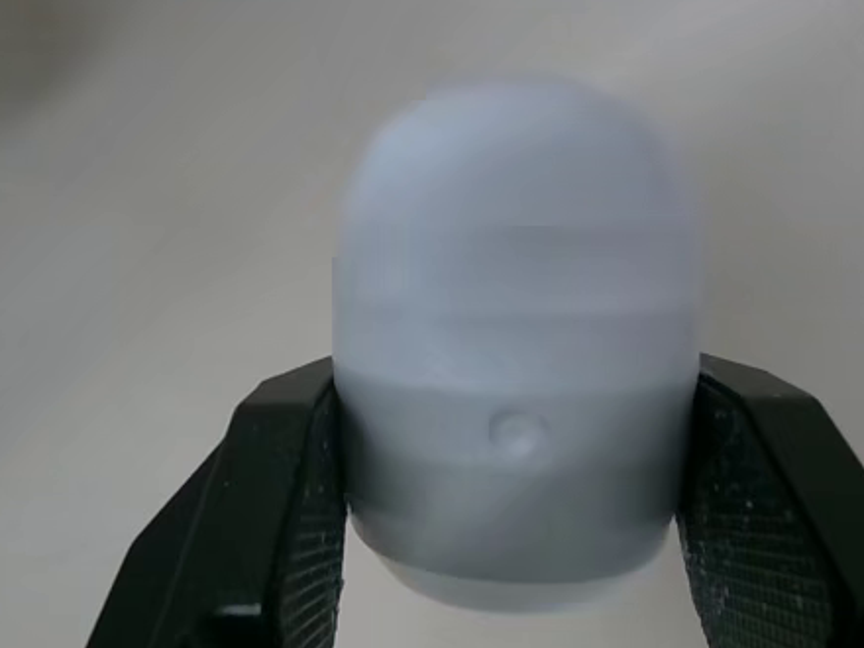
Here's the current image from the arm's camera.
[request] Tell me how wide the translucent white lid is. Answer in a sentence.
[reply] That'd be about 39 millimeters.
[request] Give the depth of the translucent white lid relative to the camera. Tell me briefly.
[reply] 76 millimeters or so.
